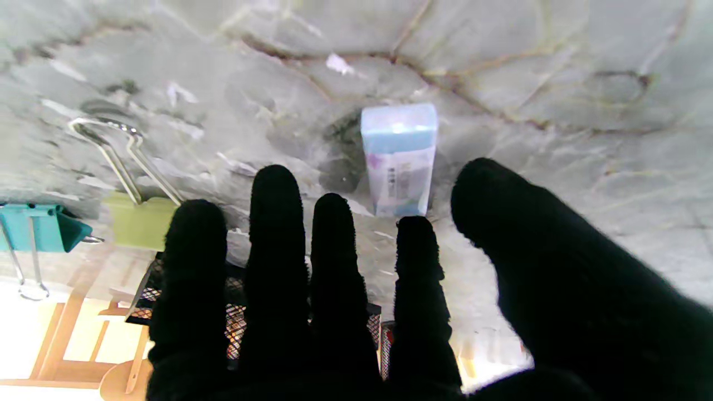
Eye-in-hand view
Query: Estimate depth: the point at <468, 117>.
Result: Approximately 9.0 centimetres.
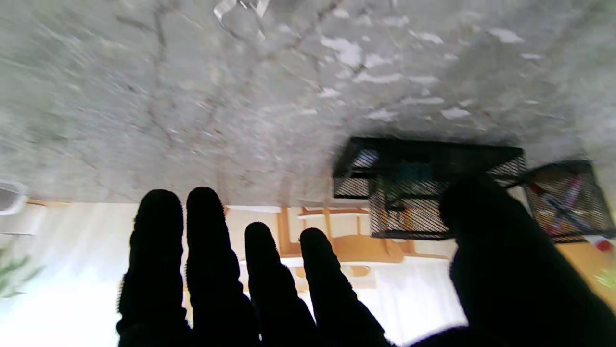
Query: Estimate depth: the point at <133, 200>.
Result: Approximately 55.6 centimetres.
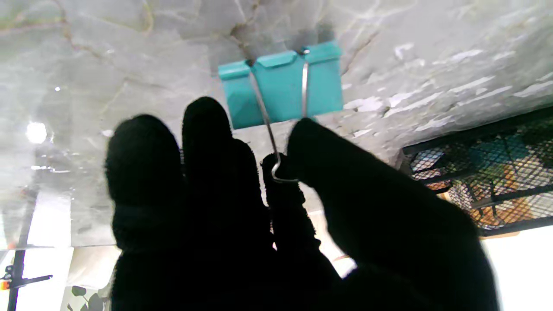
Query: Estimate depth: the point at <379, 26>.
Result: Approximately 9.5 centimetres.
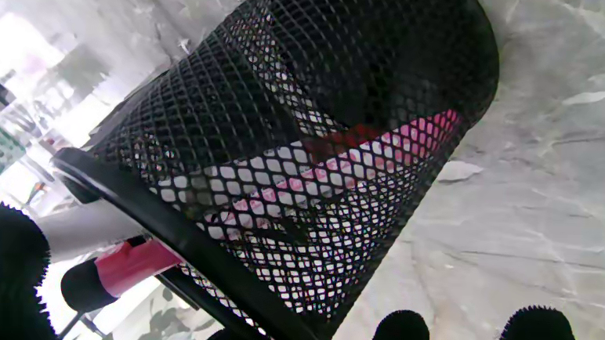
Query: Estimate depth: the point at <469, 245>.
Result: Approximately 20.5 centimetres.
